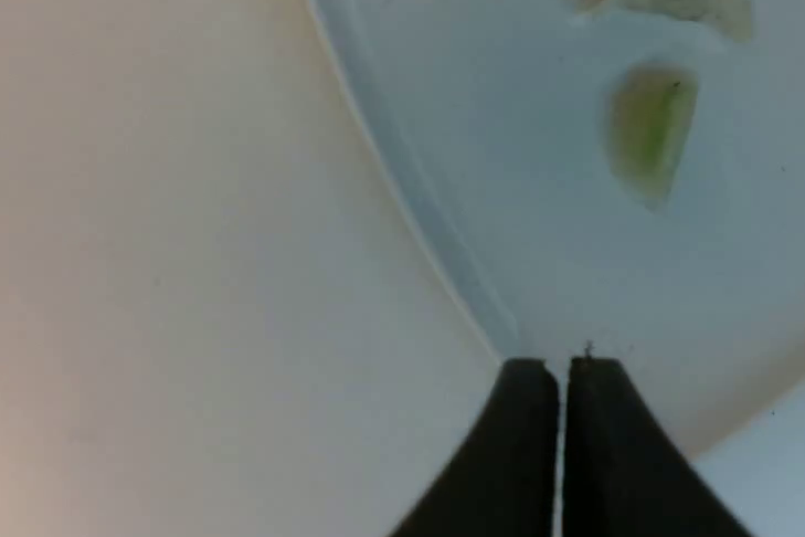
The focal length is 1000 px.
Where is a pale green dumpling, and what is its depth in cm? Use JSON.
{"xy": [654, 97], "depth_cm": 33.1}
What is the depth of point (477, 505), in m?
0.082
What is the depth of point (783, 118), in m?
0.355
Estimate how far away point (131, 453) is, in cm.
26.5
